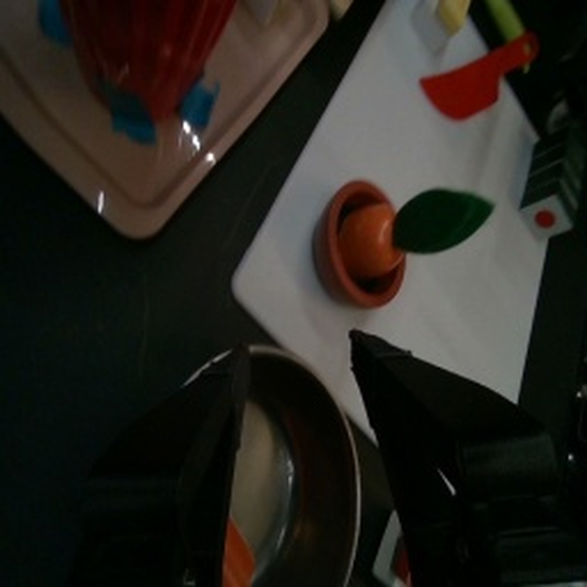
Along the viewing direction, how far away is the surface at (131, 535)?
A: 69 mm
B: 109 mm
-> A
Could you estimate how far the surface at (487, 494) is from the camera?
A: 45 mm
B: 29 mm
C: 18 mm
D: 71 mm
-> D
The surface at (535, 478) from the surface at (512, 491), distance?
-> 5 mm
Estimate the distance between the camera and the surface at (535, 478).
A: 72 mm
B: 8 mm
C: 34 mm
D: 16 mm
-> A
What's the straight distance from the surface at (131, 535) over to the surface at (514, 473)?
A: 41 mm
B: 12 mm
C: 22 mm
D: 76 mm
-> D
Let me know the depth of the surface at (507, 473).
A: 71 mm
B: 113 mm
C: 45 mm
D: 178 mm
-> A
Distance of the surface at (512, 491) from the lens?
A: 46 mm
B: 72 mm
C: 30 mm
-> B
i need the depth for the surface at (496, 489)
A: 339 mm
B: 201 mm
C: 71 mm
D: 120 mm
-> C
